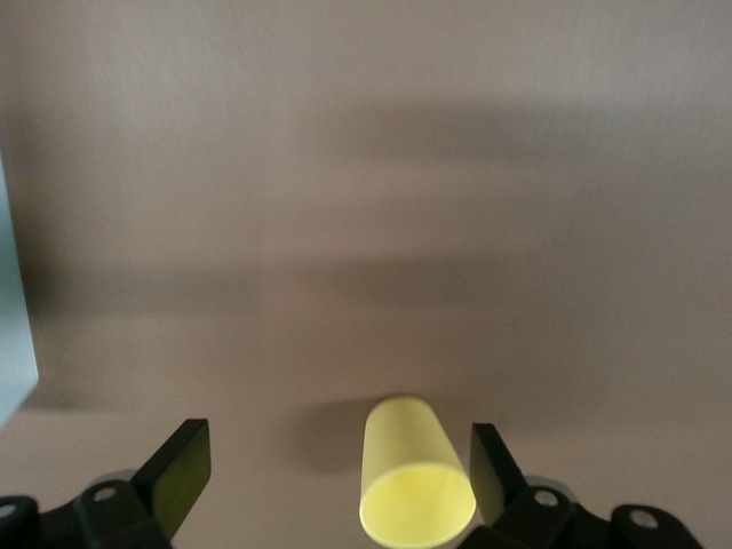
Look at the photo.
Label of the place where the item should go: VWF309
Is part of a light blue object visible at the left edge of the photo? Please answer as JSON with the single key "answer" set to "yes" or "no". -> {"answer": "yes"}
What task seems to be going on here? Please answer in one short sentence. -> The gripper seems to be picking up or setting down a cup.
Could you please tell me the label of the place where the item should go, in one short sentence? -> The item should go to the place labelled VWF309.
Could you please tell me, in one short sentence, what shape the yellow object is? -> The yellow object is roughly a cylinder with a round opening.
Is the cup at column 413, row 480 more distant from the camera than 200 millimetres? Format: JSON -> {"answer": true}
